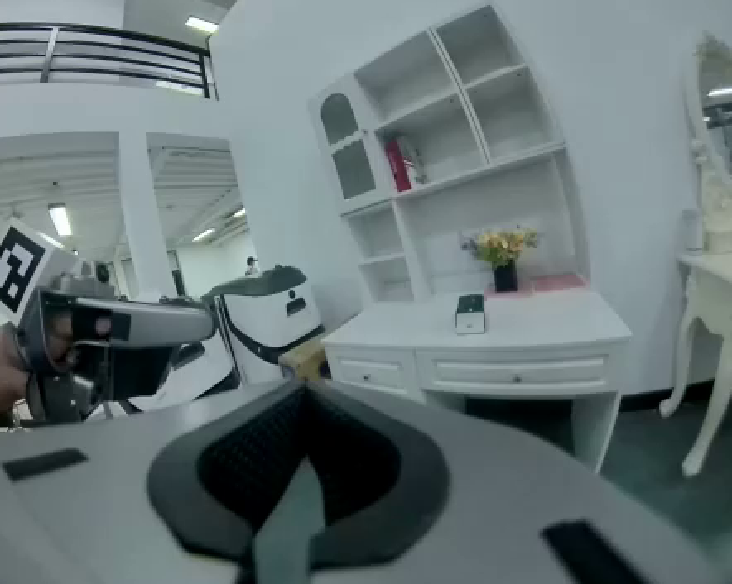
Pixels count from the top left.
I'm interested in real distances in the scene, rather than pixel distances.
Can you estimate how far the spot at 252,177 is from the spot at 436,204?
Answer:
147 cm
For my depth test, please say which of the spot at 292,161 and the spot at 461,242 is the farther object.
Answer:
The spot at 292,161
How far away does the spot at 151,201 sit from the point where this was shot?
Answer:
127 cm
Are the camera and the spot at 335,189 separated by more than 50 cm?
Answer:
Yes
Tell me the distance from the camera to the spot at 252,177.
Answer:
177 cm
